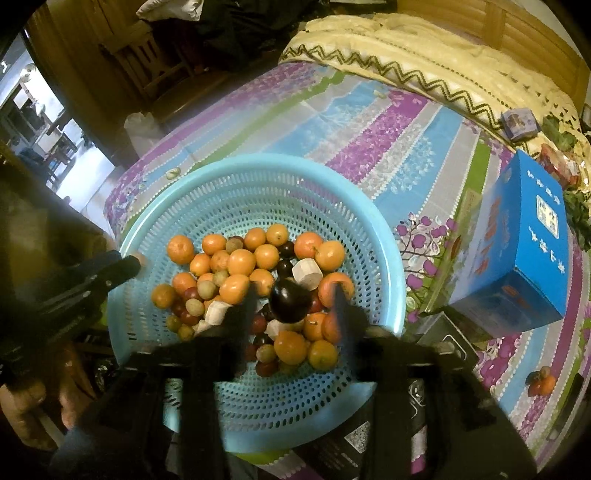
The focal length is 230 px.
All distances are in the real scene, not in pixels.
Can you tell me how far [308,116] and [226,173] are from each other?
0.282 m

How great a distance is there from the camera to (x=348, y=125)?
0.444 meters

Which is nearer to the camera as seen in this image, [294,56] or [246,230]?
[246,230]

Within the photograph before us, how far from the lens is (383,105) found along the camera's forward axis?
0.468 metres

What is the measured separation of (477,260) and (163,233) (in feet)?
1.275

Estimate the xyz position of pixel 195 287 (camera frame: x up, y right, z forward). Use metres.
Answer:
(-0.071, -0.131, 0.284)

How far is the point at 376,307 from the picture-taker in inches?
7.87

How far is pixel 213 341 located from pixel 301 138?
0.435m

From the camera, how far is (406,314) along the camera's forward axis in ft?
0.832

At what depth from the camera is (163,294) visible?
0.269 metres

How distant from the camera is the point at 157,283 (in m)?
0.291

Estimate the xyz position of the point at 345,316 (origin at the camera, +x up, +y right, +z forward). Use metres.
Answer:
(-0.034, 0.023, 0.089)

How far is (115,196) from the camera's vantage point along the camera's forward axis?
0.471m

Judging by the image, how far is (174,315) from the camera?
0.909 feet

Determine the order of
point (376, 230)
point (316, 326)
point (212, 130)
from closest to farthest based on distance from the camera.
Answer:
point (376, 230) < point (316, 326) < point (212, 130)

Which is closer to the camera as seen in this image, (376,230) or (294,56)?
(376,230)

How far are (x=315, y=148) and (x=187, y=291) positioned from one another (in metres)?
0.340

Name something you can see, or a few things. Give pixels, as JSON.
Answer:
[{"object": "glossy near-black plum", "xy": [289, 299]}, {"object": "bright blue box", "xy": [524, 251]}]
